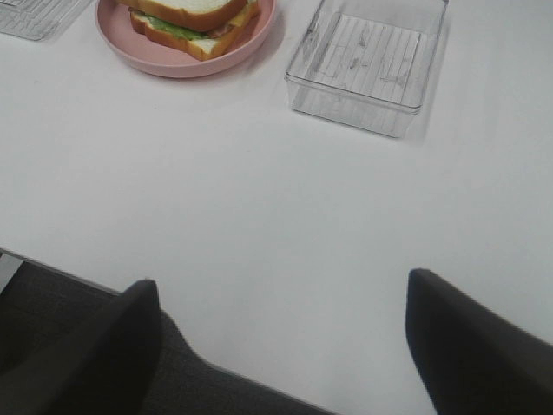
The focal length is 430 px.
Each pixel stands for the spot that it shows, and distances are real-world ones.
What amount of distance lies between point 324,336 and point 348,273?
0.056 metres

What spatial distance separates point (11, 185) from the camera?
0.405m

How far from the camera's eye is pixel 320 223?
38.7 centimetres

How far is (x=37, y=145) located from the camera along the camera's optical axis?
1.404ft

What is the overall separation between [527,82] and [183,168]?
38.3 cm

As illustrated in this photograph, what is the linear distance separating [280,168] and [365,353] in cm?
18.1

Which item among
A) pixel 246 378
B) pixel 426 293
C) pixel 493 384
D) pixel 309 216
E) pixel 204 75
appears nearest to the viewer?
pixel 493 384

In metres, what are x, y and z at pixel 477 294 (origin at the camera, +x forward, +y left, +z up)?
(0.357, -0.163, -0.070)

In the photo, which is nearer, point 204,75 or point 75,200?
point 75,200

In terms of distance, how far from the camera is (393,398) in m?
0.317

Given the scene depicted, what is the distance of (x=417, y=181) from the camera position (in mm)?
411

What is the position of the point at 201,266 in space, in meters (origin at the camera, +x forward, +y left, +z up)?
(0.367, 0.063, -0.049)

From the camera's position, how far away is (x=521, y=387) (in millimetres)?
69

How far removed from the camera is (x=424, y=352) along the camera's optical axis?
108 millimetres

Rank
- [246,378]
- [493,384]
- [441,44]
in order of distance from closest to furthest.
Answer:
[493,384], [246,378], [441,44]

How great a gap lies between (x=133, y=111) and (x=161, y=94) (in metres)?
0.036

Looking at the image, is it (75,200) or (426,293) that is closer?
(426,293)

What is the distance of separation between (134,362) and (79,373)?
0.026 m

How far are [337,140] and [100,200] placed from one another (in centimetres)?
23.3

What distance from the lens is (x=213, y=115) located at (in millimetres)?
450

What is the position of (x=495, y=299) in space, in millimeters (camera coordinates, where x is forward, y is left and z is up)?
(354, -176, -74)

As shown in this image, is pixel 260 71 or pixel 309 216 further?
pixel 260 71

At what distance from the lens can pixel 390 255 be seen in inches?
14.67
